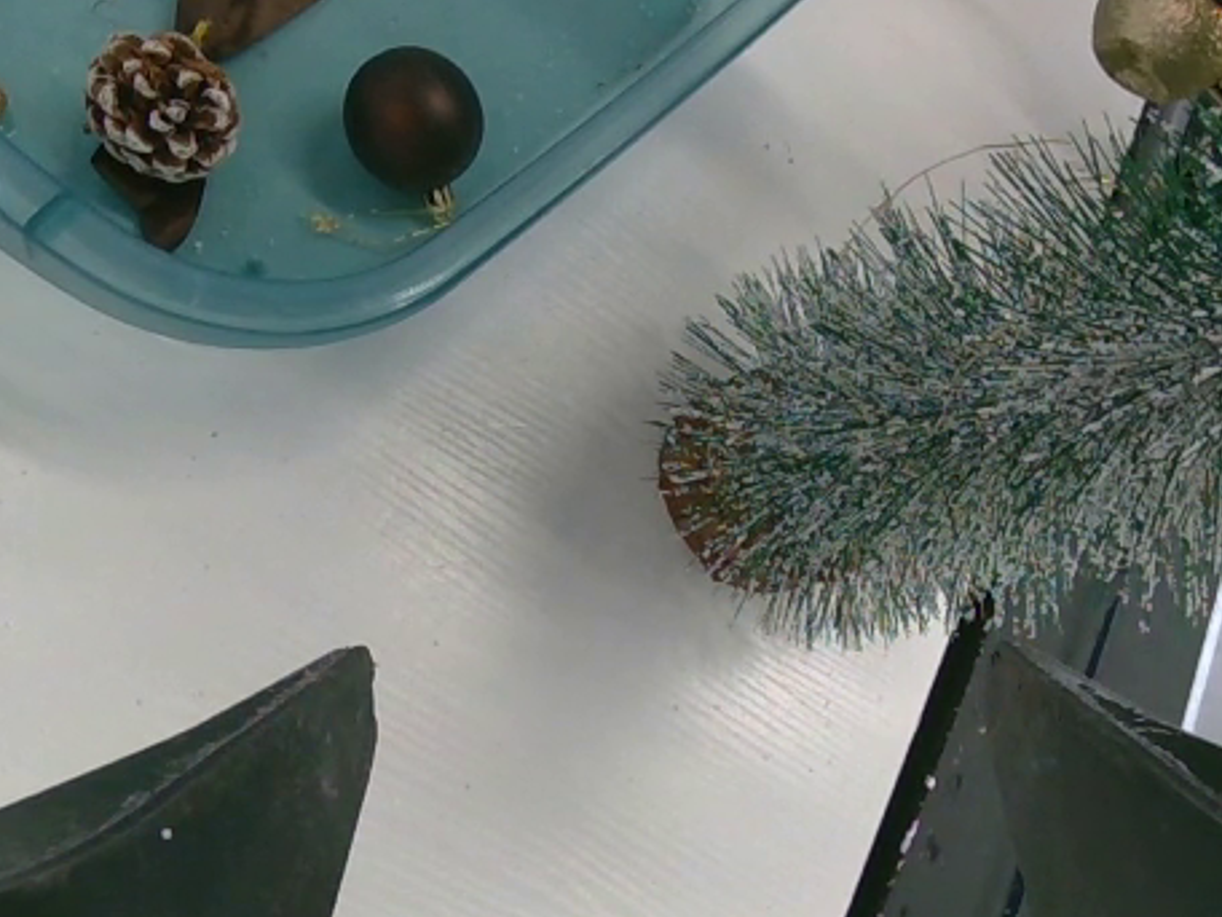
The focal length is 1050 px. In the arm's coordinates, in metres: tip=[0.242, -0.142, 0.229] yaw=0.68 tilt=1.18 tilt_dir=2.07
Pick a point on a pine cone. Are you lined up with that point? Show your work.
Pine cone: at (159, 103)
Going straight down, the gripper lands at: (413, 757)
Offset right in the picture: about -0.097 m
Offset up in the picture: about 0.194 m
Picture right, in the arm's axes = (cos(yaw), sin(yaw)) = (cos(0.68), sin(0.68)) = (0.778, 0.629)
Picture up, in the arm's axes = (-sin(yaw), cos(yaw)) = (-0.629, 0.778)
Move = offset right * picture right + offset up * picture up = -0.097 * (0.778, 0.629) + 0.194 * (-0.629, 0.778) = (-0.197, 0.090) m
Goal = tip + move = (0.242, -0.142) + (-0.197, 0.090) = (0.045, -0.052) m
Length of the move = sqrt((-0.197)^2 + 0.090^2) = 0.217 m
Lined up (within 0.02 m)? 0.217 >= 0.02, so no
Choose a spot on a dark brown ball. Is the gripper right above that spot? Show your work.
Dark brown ball: at (408, 111)
Going straight down, the gripper lands at: (413, 757)
Offset right in the picture: about -0.023 m
Offset up in the picture: about 0.209 m
Picture right, in the arm's axes = (cos(yaw), sin(yaw)) = (cos(0.68), sin(0.68)) = (0.778, 0.629)
Picture up, in the arm's axes = (-sin(yaw), cos(yaw)) = (-0.629, 0.778)
Move = offset right * picture right + offset up * picture up = -0.023 * (0.778, 0.629) + 0.209 * (-0.629, 0.778) = (-0.149, 0.148) m
Goal = tip + move = (0.242, -0.142) + (-0.149, 0.148) = (0.093, 0.006) m
Length of the move = sqrt((-0.149)^2 + 0.148^2) = 0.210 m
Lined up (within 0.02 m)? 0.210 >= 0.02, so no
